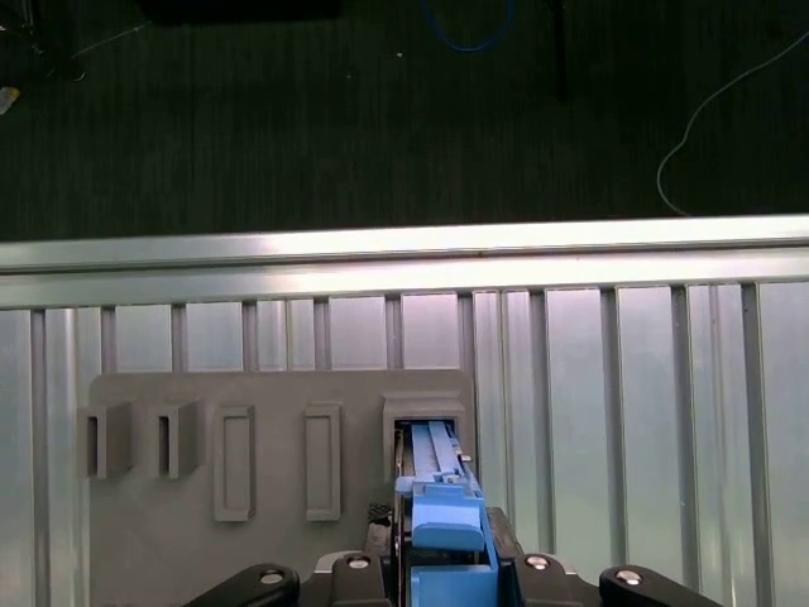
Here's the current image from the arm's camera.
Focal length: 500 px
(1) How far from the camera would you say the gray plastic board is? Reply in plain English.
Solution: The gray plastic board sits about 266 millimeters away.
